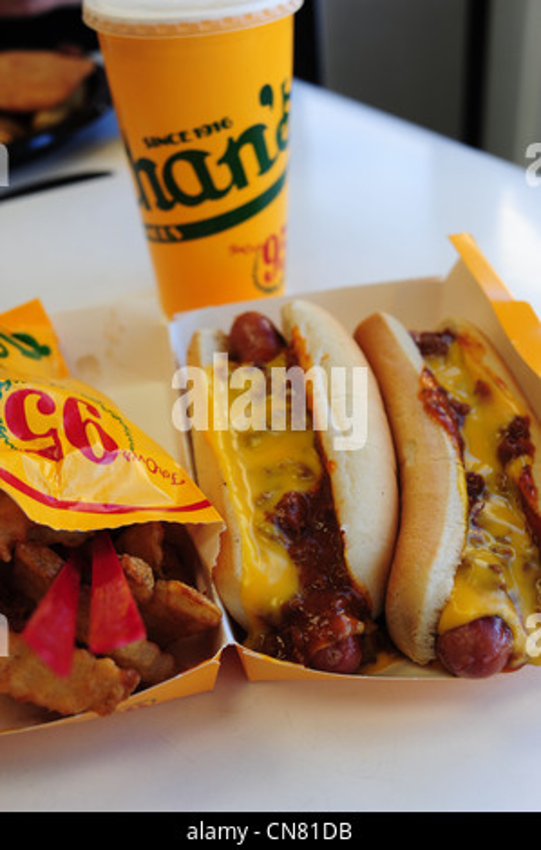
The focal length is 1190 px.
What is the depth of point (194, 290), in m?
0.584
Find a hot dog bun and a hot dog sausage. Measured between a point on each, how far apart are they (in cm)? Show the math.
Hot dog bun: at (304, 453), depth ~ 46.5 cm
Hot dog sausage: at (476, 648), depth ~ 40.3 cm
Offset across the image ~ 8.6 cm
Depth offset = 46.5 - 40.3 = 6.2 cm
Straight-line distance = sqrt(offset across the image**2 + depth offset**2) = sqrt(8.6**2 + 6.2**2) = 10.6 cm
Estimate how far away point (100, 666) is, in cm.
39.8
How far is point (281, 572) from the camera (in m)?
0.437
